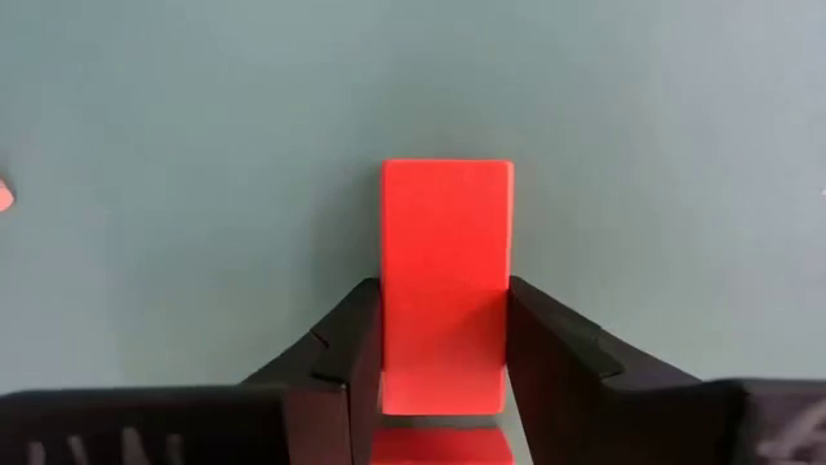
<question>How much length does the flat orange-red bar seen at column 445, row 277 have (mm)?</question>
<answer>59 millimetres.</answer>
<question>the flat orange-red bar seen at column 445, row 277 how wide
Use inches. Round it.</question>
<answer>1 inch.</answer>
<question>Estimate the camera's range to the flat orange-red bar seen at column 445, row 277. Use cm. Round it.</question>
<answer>10 centimetres.</answer>
